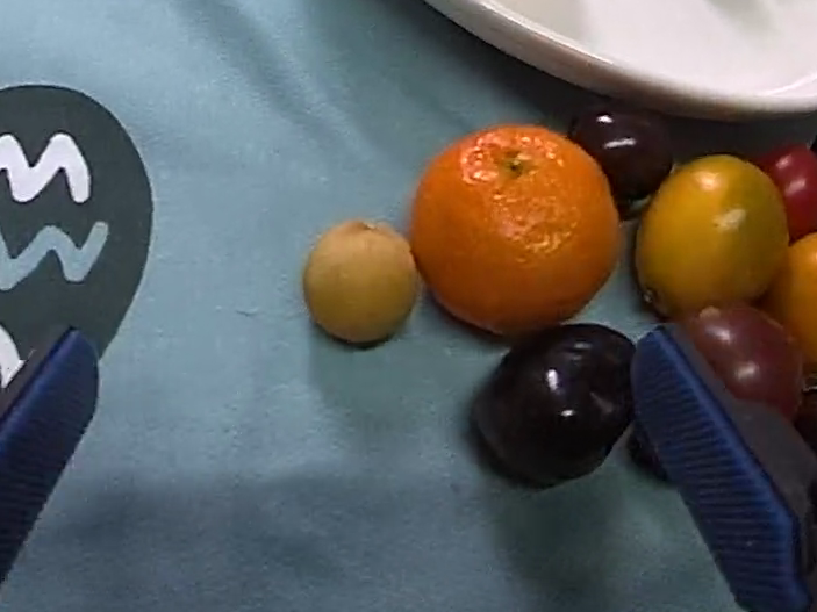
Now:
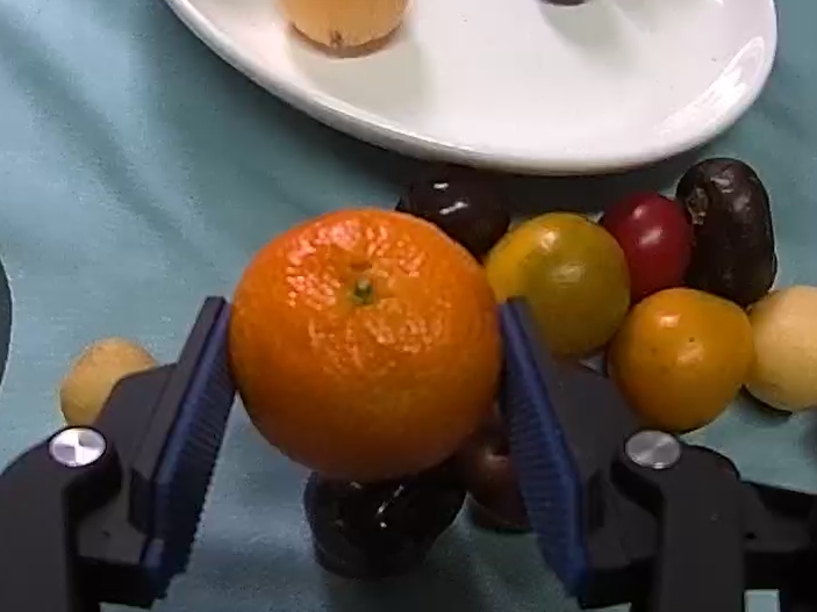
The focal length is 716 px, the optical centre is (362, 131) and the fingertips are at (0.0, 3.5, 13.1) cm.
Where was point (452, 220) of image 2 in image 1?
[615, 155]
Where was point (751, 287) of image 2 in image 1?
out of view
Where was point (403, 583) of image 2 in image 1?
[565, 501]
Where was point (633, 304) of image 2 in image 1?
[792, 243]
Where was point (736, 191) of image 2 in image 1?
out of view
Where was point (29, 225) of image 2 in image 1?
[175, 126]
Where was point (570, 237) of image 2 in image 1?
[729, 181]
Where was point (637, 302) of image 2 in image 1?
[794, 241]
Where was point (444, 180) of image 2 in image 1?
[606, 113]
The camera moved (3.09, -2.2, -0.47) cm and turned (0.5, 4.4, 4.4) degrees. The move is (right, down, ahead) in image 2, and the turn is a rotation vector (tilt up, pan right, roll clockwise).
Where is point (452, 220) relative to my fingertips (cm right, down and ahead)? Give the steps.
In image 1: (615, 155)
Lens distortion: too large to triangulate
Depth: about 17.9 cm
Right of the camera = (x - centre x) * depth / focal length = (452 - 362) * 17.9 / 716 = 2.2 cm
Down from the camera = (y - centre y) * depth / focal length = (220 - 131) * 17.9 / 716 = 2.2 cm
Offset = (right, down, depth) - fingertips = (2.2, 2.2, 17.9) - (0.0, 3.5, 13.1) = (2.2, -1.3, 4.8) cm
Would closing now pinch that exact spot? no
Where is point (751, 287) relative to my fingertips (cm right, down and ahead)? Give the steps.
In image 1: out of view, so can't triangulate
Depth: about 17.4 cm
Right of the camera: about 10.8 cm
Down from the camera: about 4.3 cm
Offset = (right, down, depth) - fingertips = (10.8, 4.3, 17.4) - (0.0, 3.5, 13.1) = (10.8, 0.8, 4.3) cm
Would closing now pinch that exact spot? no
